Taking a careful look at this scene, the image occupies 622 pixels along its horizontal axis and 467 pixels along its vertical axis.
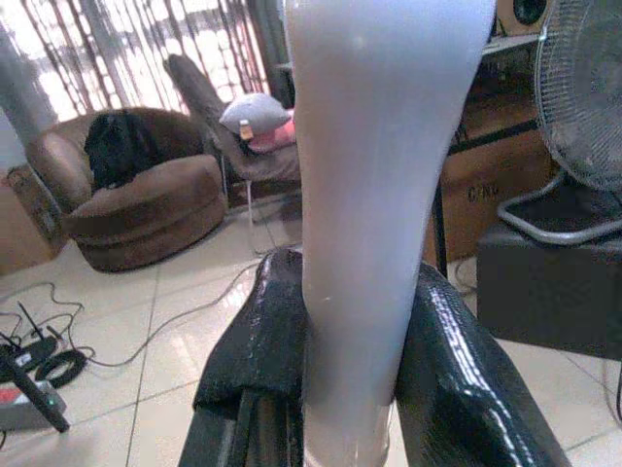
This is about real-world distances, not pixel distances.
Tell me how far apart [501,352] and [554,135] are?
0.79 metres

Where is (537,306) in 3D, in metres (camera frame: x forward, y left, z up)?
(0.887, -0.507, -0.165)

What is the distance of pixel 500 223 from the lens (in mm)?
911

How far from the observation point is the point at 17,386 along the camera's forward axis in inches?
35.90

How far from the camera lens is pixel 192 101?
1.32m

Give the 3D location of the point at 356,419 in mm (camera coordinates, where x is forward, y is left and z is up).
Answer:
(80, -9, -38)

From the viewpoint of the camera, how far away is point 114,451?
0.92m

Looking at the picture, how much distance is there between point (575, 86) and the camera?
27.31 inches

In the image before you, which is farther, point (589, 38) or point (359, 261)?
point (589, 38)

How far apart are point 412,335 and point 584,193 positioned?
1.04 meters

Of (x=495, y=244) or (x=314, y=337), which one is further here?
(x=495, y=244)

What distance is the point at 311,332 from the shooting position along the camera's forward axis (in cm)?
7.0

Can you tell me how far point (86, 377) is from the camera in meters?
1.17

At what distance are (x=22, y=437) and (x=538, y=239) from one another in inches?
52.48

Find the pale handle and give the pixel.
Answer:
(374,194)

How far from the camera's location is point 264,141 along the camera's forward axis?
4.724 ft

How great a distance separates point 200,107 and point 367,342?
1391 mm

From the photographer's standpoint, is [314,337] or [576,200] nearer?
[314,337]
